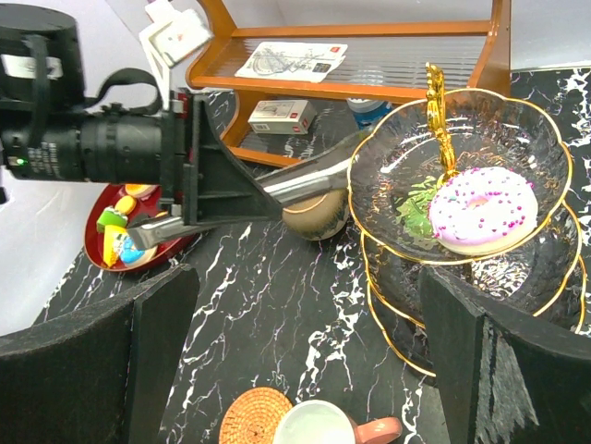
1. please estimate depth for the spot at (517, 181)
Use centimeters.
24.5 centimeters.
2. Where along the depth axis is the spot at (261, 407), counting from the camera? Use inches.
19.8 inches.
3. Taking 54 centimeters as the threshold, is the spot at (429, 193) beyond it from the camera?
No.
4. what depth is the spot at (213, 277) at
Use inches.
26.0 inches.
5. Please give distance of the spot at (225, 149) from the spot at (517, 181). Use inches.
8.2 inches.
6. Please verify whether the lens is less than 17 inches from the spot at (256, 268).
No.
